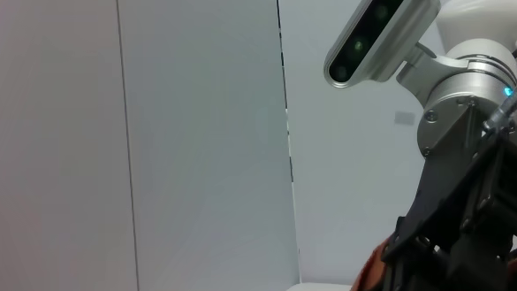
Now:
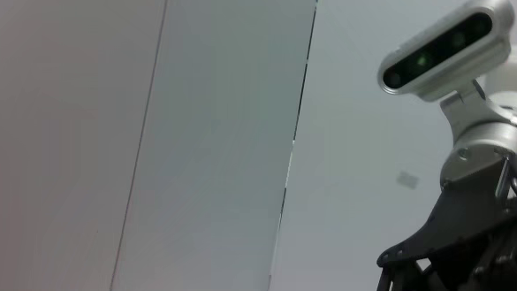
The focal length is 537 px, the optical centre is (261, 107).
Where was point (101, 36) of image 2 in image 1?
[59, 59]
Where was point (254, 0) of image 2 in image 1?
out of view
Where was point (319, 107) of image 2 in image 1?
[302, 70]
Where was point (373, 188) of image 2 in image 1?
[373, 135]
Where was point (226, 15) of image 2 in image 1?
[183, 5]
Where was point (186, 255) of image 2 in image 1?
[206, 245]
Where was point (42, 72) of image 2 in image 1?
[9, 108]
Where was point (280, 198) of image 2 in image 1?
[287, 168]
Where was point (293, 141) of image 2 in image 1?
[286, 110]
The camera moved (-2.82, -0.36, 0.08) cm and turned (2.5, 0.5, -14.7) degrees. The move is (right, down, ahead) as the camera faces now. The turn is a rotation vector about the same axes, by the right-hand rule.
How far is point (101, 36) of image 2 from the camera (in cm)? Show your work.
In image 1: (59, 59)
Lens distortion: small
With the camera's turn undone = (59, 59) rotated by (-2.5, -0.5, 14.7) degrees = (71, 32)
Shift in x = 71 - 101 = -30 px
Pixels from centre = 71 - 261 = -190 px
Depth = (focal length * move right - pixels from centre * move ahead) / shift = (537 * (-2.82) - (-190) * 0.08) / (-30) = (-1514.34 - (-15.2)) / (-30) = -1499.14 / (-30) = 50.0 cm
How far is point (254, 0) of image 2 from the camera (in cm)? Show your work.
In image 1: out of view, so can't triangulate
Depth by eye ≈ 74.0 cm
